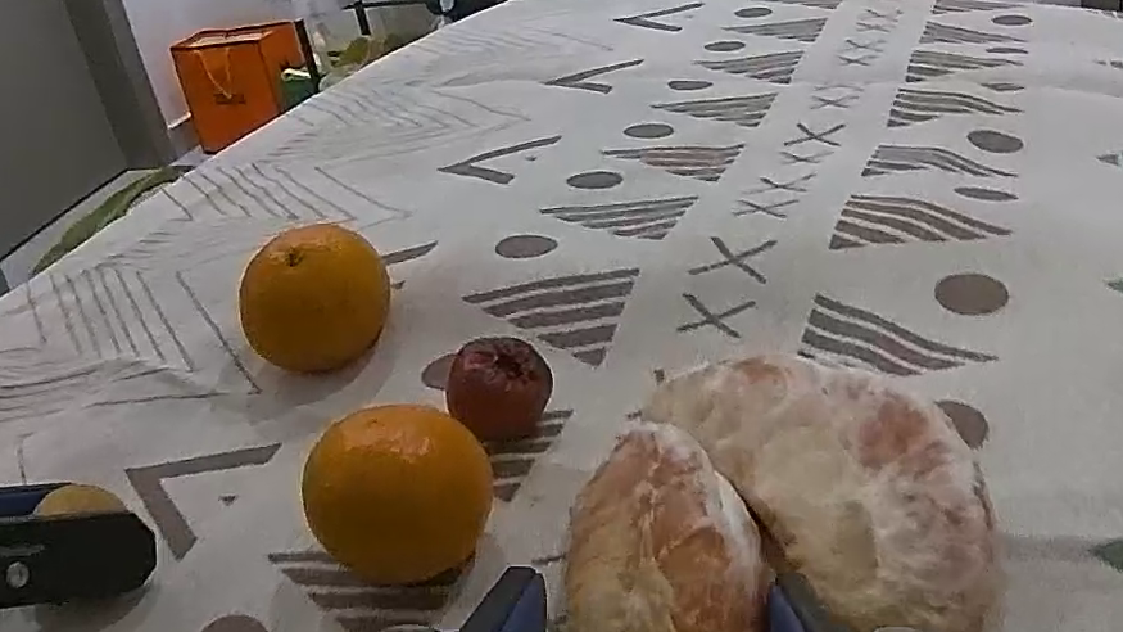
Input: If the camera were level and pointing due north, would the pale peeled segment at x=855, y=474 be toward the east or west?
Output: East
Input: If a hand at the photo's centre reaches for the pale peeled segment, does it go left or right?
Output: Right
